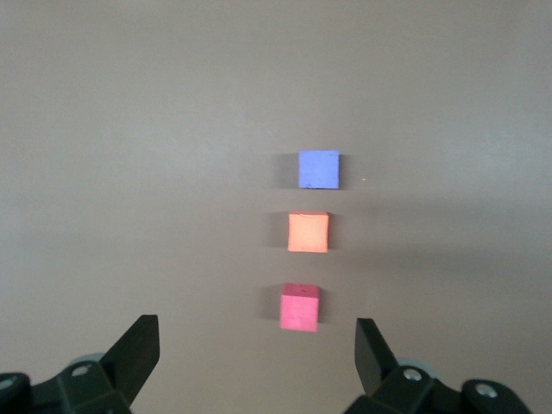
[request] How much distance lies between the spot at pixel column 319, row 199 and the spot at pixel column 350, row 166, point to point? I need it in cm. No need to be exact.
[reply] 8
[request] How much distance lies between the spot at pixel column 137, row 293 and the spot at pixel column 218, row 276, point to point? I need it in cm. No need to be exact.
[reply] 17
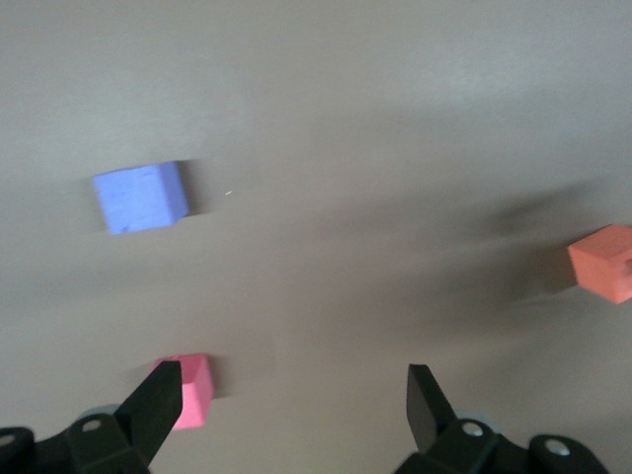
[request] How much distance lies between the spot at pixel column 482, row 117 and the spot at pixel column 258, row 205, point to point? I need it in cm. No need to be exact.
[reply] 27
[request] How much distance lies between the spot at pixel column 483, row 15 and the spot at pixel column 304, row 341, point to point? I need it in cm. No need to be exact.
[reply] 42
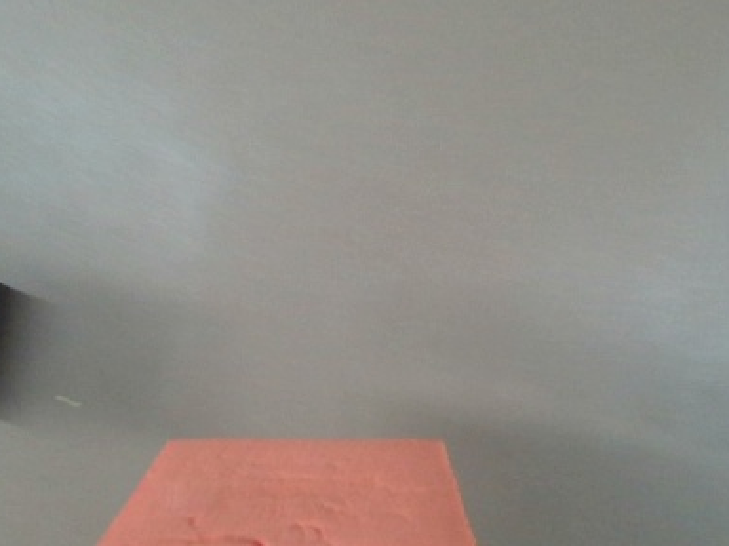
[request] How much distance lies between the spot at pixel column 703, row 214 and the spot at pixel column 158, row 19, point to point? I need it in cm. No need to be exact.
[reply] 25
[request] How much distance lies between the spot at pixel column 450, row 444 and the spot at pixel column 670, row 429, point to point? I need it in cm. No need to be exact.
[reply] 10
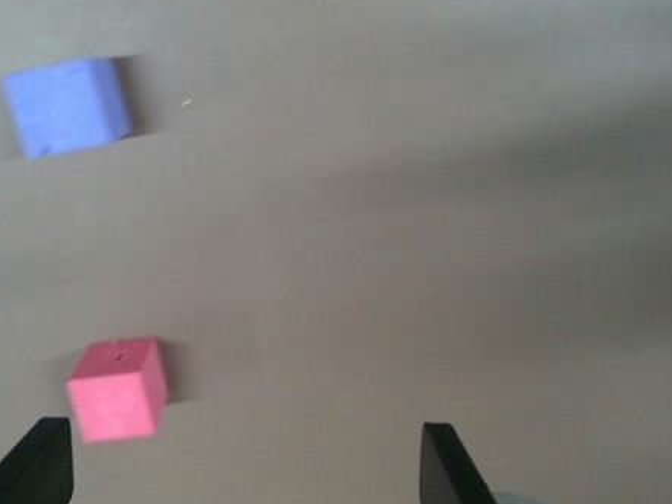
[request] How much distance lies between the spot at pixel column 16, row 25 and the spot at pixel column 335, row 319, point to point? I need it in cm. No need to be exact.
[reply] 35
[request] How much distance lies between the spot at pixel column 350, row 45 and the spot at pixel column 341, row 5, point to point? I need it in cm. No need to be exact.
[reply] 3
